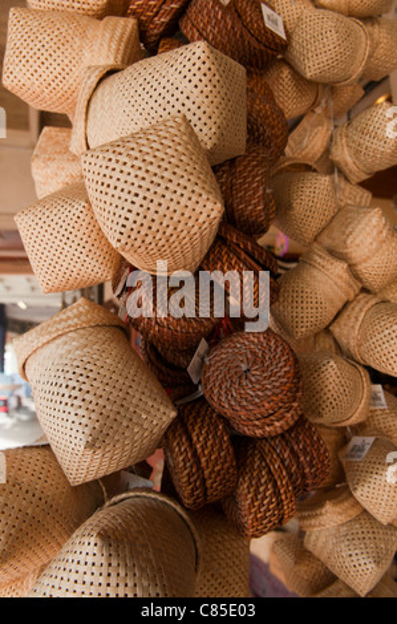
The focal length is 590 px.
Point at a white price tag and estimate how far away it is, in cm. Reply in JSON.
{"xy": [198, 361], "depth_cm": 53.7}
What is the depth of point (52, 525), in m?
0.465
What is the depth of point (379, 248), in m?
0.636
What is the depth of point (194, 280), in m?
0.503
